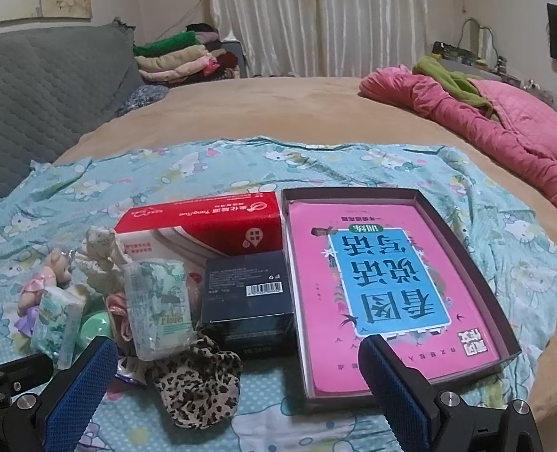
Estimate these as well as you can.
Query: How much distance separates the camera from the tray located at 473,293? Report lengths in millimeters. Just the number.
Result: 287
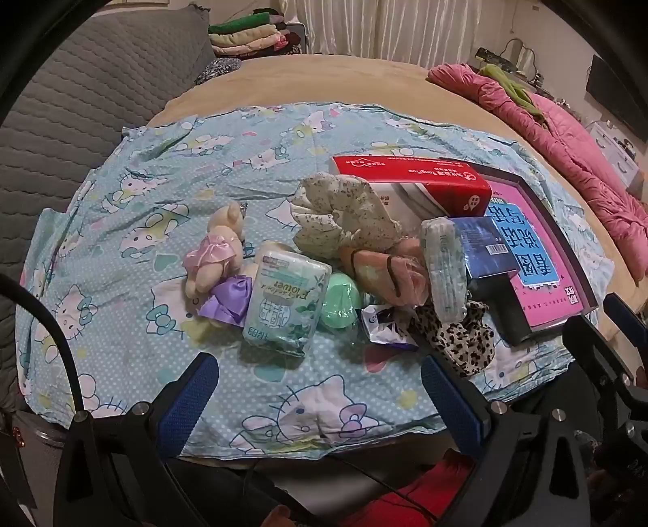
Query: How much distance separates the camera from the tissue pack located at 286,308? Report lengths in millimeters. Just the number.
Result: 177
